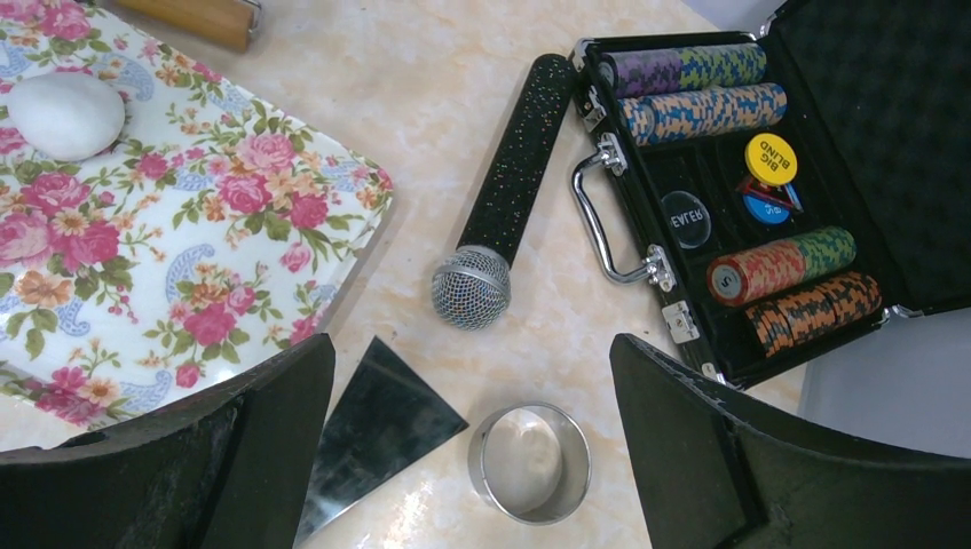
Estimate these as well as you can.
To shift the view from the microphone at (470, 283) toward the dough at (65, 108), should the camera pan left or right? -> Left
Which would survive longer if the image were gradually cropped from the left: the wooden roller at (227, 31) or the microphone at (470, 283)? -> The microphone
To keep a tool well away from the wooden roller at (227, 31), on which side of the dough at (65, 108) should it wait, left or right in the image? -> Left
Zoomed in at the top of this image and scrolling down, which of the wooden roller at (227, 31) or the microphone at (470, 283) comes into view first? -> The wooden roller
